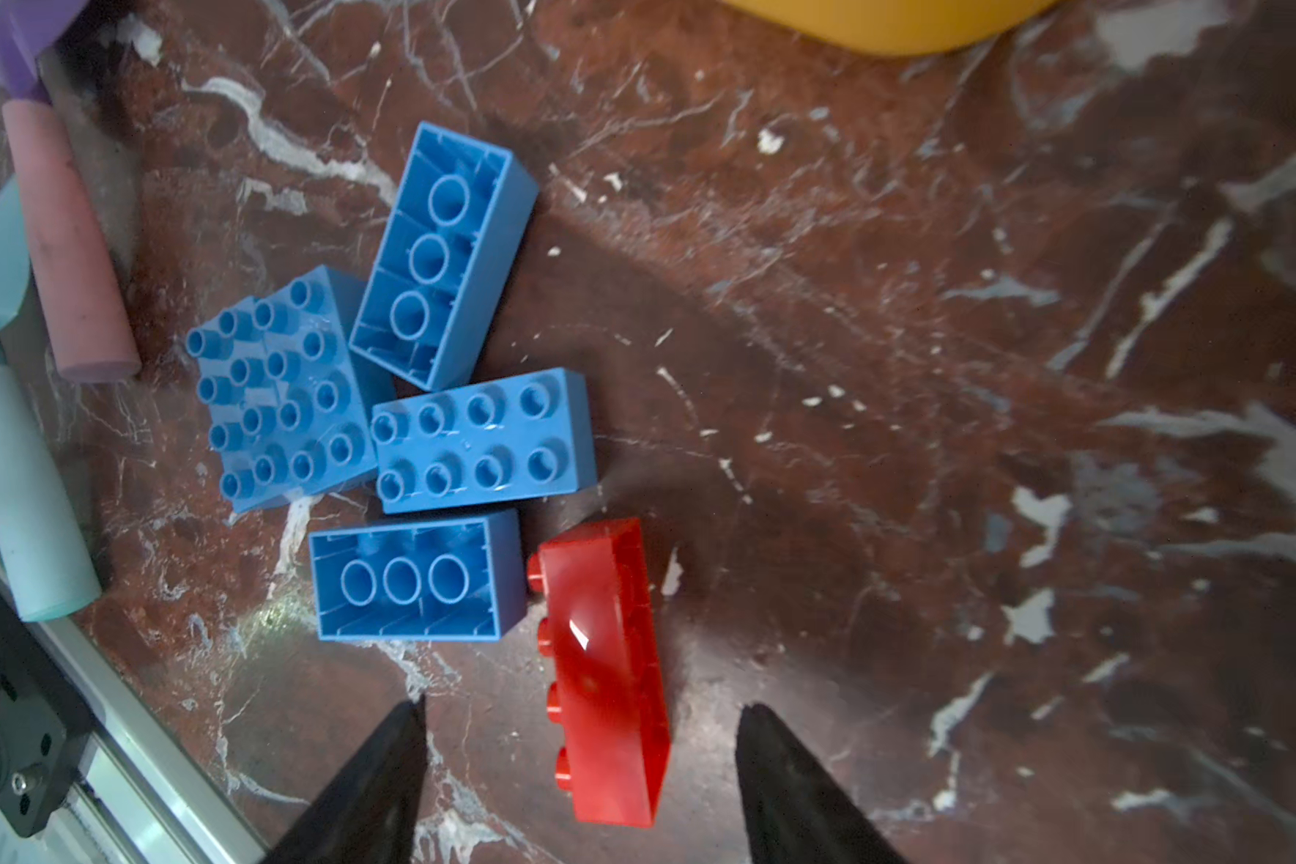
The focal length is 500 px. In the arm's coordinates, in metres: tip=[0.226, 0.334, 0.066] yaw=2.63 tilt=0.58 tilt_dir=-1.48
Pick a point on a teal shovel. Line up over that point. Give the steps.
Teal shovel: at (18, 488)
Going straight down, the gripper lands at: (605, 670)
Error right in the picture ≈ -0.257 m
Error up in the picture ≈ 0.033 m
Picture right, in the arm's axes = (cos(yaw), sin(yaw)) = (cos(2.63), sin(2.63)) = (-0.872, 0.490)
Picture up, in the arm's axes = (-sin(yaw), cos(yaw)) = (-0.490, -0.872)
Move = error right × picture right + error up × picture up = -0.257 × (-0.872, 0.490) + 0.033 × (-0.490, -0.872) = (0.208, -0.155) m
New position = tip + move = (0.226, 0.334) + (0.208, -0.155) = (0.434, 0.179) m
Length of the move = √(0.208² + (-0.155)²) = 0.259 m
Lined up before the move (within 0.02 m)? 0.259 ≥ 0.02, so no
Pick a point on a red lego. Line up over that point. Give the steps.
Red lego: at (604, 669)
Going straight down, the gripper lands at: (605, 670)
Error right in the picture ≈ 0.000 m
Error up in the picture ≈ 0.000 m
Picture right, in the arm's axes = (cos(yaw), sin(yaw)) = (cos(2.63), sin(2.63)) = (-0.872, 0.490)
Picture up, in the arm's axes = (-sin(yaw), cos(yaw)) = (-0.490, -0.872)
Move = error right × picture right + error up × picture up = 0.000 × (-0.872, 0.490) + 0.000 × (-0.490, -0.872) = (0.000, 0.000) m
New position = tip + move = (0.226, 0.334) + (0.000, 0.000) = (0.226, 0.334) m
Length of the move = √(0.000² + 0.000²) = 0.000 m
Lined up before the move (within 0.02 m)? 0.000 < 0.02, so yes
